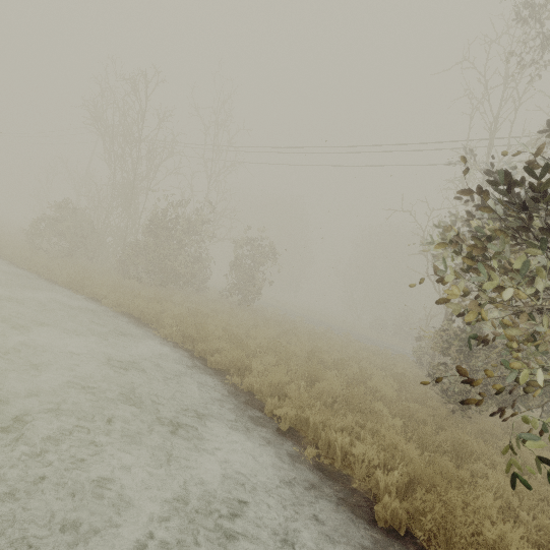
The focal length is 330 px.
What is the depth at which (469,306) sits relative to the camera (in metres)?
3.56

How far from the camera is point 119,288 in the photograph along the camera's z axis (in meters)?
14.6

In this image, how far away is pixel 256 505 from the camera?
160 inches

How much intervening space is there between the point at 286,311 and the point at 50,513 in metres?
25.5

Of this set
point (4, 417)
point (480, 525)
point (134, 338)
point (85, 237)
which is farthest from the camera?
point (85, 237)

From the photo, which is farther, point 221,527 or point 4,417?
point 4,417

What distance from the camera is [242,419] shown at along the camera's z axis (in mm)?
6132

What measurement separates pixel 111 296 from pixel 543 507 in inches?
520

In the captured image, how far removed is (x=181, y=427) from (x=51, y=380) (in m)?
2.67

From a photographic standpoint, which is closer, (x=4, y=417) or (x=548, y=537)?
(x=548, y=537)

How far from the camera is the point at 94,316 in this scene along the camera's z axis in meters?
10.5

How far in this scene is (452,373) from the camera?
951cm

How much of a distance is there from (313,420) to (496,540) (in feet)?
9.51

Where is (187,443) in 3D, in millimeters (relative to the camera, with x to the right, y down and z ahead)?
(-1326, 2564, 5010)

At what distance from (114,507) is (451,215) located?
33.1 feet

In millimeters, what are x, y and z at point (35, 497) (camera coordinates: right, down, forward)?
(-2499, 2320, 3459)

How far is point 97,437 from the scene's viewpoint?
472 cm

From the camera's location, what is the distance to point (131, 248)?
17336 mm

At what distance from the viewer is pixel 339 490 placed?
4.68 m

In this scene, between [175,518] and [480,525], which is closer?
[175,518]

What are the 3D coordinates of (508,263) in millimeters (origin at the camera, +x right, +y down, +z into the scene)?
(3251, -155, 4490)

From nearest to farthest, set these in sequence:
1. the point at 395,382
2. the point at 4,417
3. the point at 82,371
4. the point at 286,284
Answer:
the point at 4,417 → the point at 82,371 → the point at 395,382 → the point at 286,284
